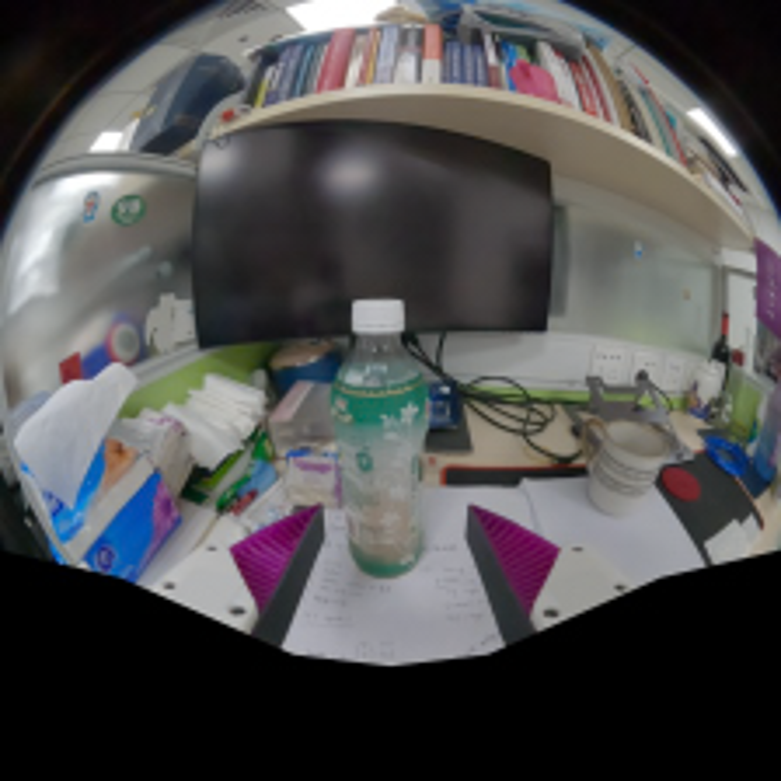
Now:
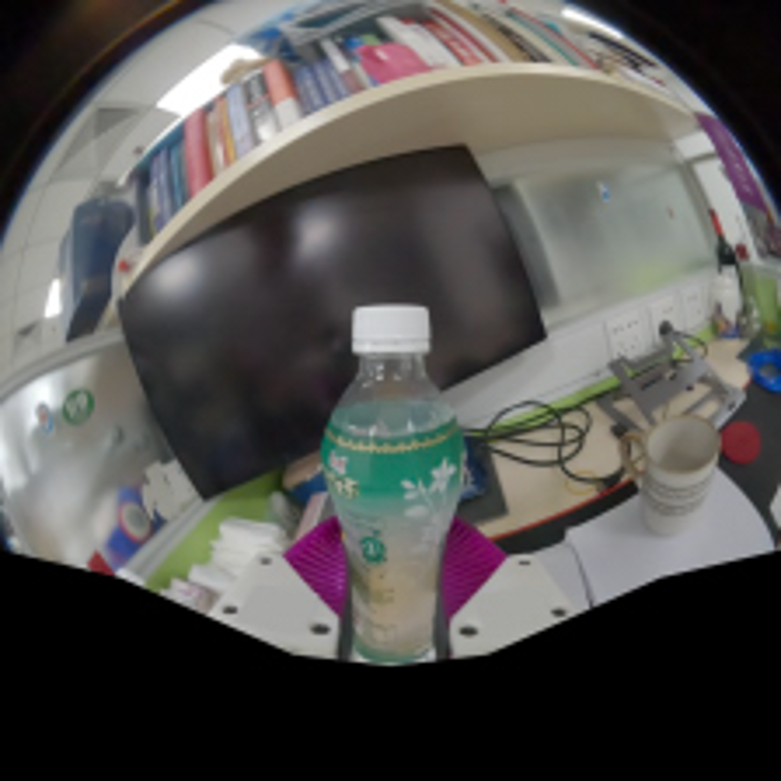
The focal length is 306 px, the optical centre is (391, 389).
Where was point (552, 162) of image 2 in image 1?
[608, 208]
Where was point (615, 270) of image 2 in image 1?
[619, 311]
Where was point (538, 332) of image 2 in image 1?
[541, 324]
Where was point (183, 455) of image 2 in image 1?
[200, 298]
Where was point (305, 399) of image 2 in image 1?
[341, 287]
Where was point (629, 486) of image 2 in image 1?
[579, 469]
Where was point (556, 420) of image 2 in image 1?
[526, 403]
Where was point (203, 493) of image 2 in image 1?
[201, 340]
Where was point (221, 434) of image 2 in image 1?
[250, 289]
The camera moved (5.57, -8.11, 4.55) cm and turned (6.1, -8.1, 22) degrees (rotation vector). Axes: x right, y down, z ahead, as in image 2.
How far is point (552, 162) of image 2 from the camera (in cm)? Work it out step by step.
Match in image 1: (608, 208)
Lens distortion: too large to triangulate
Estimated depth: about 35.3 cm
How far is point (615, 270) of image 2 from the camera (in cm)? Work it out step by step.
Match in image 1: (619, 311)
Lens distortion: too large to triangulate
Estimated depth: about 40.8 cm
